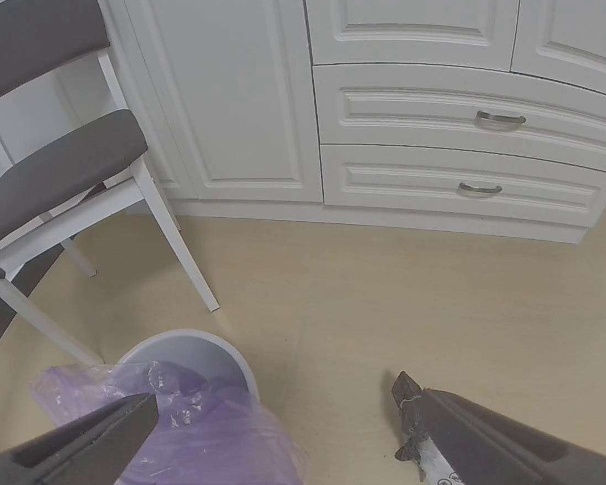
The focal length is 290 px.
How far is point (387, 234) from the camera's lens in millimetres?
804

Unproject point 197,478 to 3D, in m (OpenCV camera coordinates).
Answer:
(-0.089, 0.205, 0.192)

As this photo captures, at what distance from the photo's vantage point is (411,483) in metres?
0.375

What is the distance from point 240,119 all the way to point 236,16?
0.236m

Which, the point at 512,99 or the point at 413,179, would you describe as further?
the point at 413,179

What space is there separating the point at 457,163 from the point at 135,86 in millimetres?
820

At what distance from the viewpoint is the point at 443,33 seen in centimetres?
44.0

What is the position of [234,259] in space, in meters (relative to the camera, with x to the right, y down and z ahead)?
(-0.193, 0.046, 0.796)

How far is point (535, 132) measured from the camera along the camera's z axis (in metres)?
0.514

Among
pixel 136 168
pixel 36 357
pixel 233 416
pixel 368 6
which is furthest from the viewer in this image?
pixel 36 357

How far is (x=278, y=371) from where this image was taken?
1.815ft

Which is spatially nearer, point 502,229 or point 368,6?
point 368,6

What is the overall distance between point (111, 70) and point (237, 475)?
0.817m

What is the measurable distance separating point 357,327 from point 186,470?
0.468m

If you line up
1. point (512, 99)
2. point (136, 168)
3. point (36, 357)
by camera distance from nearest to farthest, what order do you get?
point (136, 168)
point (512, 99)
point (36, 357)

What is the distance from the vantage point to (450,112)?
541mm

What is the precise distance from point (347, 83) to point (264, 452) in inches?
24.44

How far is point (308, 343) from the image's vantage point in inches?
23.35

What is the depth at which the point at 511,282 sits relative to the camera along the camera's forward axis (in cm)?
63.8

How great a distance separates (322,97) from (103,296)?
818 millimetres

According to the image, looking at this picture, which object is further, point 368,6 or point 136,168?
point 368,6

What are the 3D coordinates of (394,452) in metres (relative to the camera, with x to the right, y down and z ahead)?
(0.167, 0.363, 0.419)

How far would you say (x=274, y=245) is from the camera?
32.19 inches
